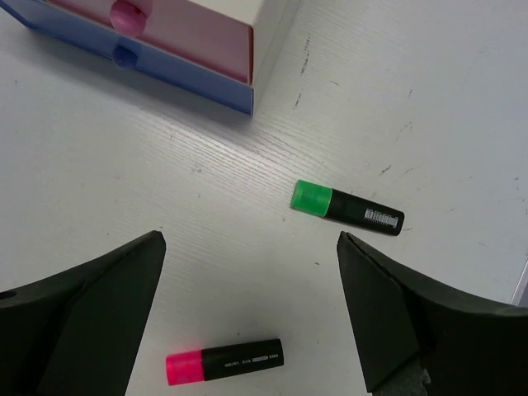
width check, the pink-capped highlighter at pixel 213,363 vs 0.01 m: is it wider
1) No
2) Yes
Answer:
2) Yes
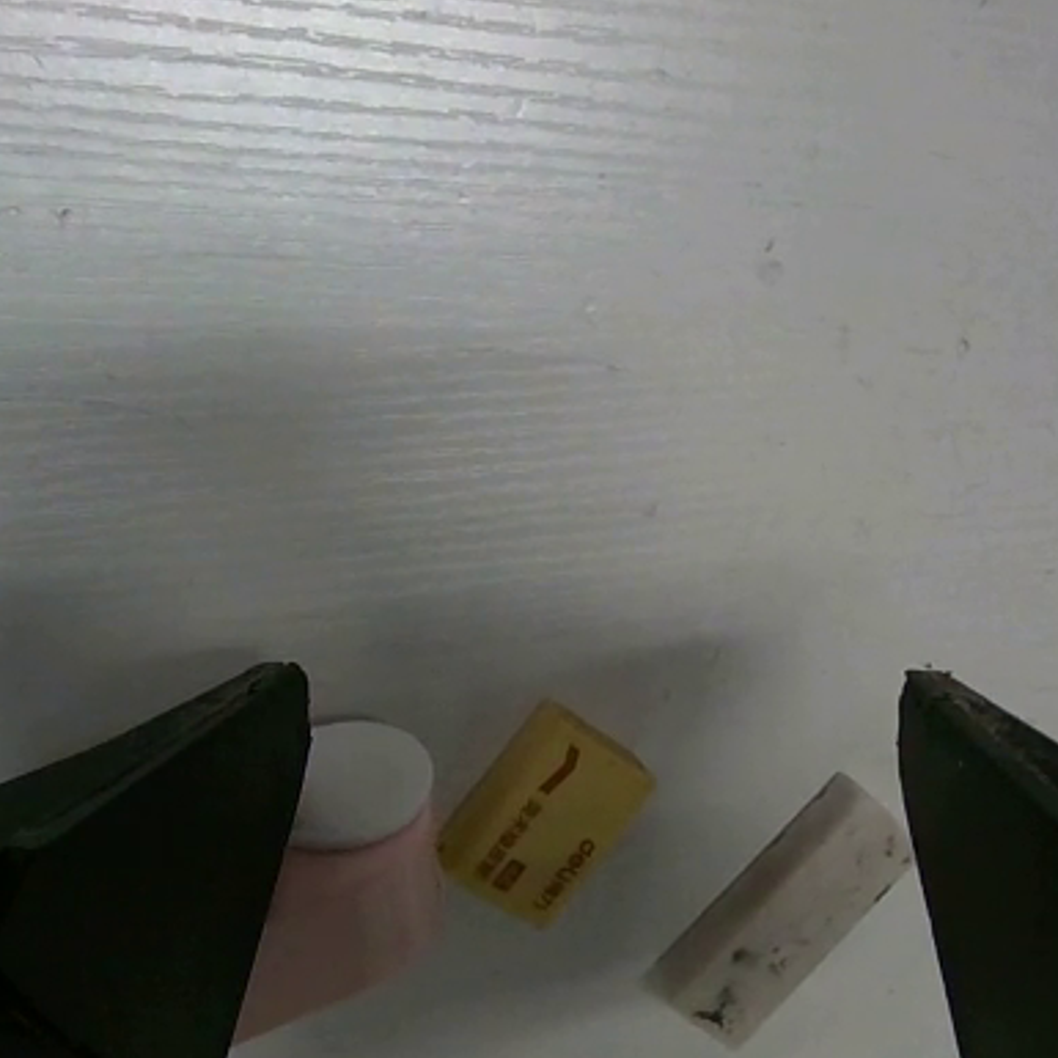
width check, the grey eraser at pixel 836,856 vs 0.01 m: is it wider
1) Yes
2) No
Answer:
1) Yes
